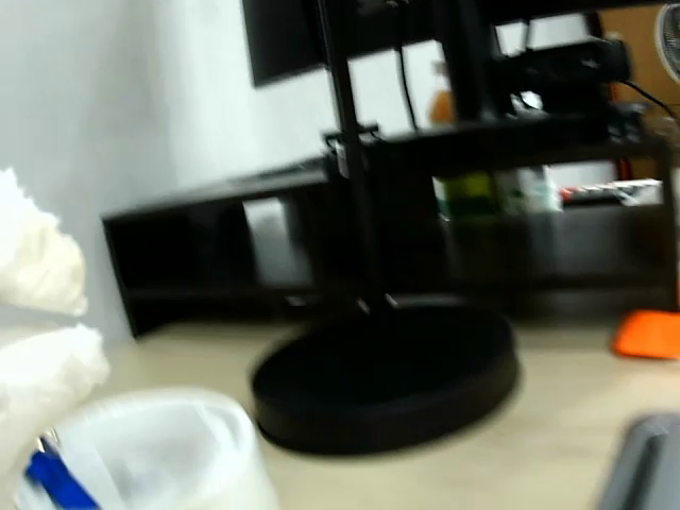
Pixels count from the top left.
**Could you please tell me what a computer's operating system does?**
It manages the computer's hardware and lets other programs run on it.

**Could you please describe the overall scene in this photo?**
The photo shows a blurry, tilted view of a light-coloured tabletop with a round black base and an upright pole standing on it. Behind that is a dark shelf unit holding various items, and a white, open-topped container sits in the foreground. Pale, rough-looking shapes come in from the left edge.

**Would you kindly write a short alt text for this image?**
Blurry view of a desk with a black stand, a dark shelf and a white container.

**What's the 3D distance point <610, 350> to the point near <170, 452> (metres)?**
0.232 m or so.

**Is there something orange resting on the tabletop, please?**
Yes, at the right side.

